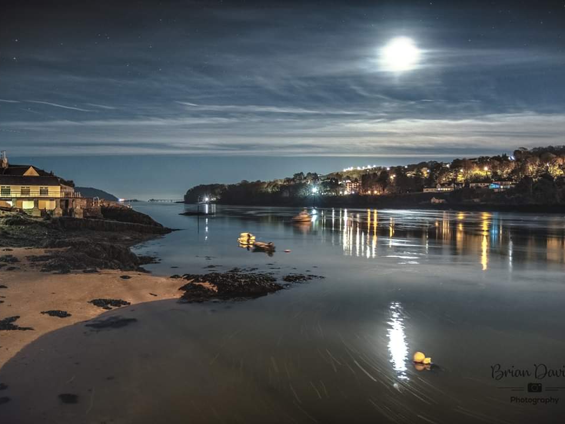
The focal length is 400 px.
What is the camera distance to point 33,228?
35.3 m

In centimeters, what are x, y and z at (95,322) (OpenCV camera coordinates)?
(-621, 367, 1329)

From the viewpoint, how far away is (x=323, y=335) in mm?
13315

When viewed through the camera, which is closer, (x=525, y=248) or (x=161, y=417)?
(x=161, y=417)

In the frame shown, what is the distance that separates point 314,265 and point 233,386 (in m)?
19.2

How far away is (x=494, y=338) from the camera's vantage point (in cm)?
1318

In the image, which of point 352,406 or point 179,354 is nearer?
point 352,406

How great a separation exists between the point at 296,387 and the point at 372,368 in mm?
2380

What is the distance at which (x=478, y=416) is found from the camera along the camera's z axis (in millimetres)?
8636

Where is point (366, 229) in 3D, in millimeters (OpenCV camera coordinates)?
(13929, 2909, 66604)

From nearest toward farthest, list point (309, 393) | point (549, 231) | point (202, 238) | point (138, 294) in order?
point (309, 393) → point (138, 294) → point (202, 238) → point (549, 231)

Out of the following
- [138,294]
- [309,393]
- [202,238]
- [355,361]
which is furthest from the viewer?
[202,238]

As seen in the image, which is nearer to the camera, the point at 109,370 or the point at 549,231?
the point at 109,370

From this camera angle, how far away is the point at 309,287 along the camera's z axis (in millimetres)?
20644

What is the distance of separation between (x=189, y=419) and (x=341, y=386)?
3.71 m

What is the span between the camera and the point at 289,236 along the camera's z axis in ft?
177

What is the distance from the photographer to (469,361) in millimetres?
11319

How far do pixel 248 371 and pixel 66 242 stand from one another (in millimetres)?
20310

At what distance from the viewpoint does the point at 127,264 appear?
24595 millimetres

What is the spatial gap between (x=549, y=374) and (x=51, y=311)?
49.8ft

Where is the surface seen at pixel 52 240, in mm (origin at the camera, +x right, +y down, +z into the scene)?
(-15271, 1901, 26500)

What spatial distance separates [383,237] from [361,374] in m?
43.0

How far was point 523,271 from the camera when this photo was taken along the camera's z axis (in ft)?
88.1
